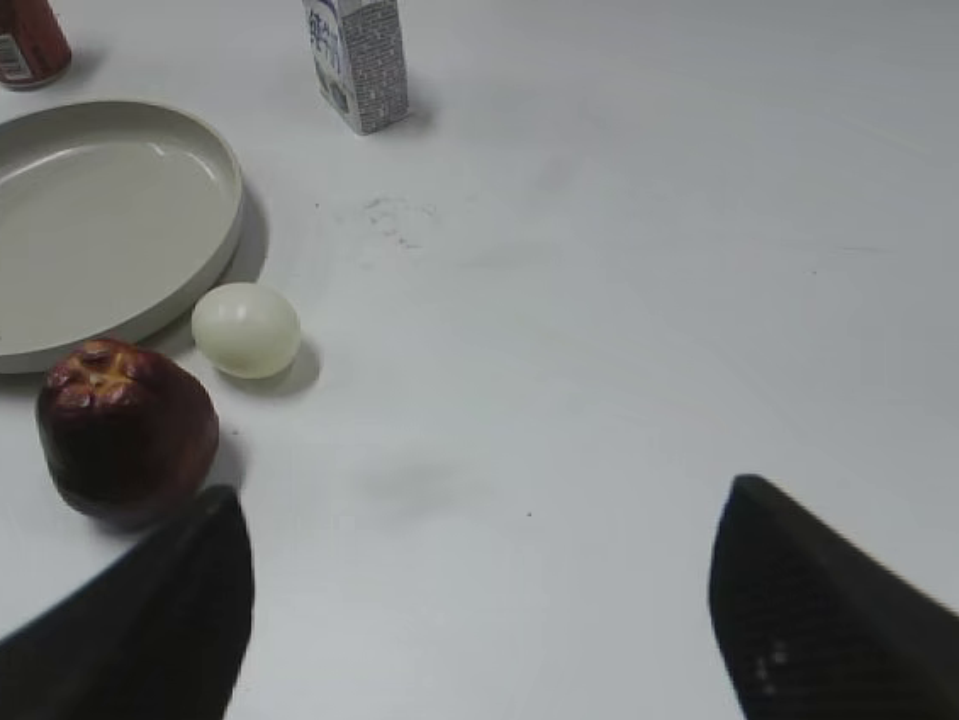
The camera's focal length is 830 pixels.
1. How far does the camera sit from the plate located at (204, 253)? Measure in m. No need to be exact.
0.45 m
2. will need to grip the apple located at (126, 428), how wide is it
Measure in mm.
70 mm
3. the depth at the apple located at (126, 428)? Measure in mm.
311 mm
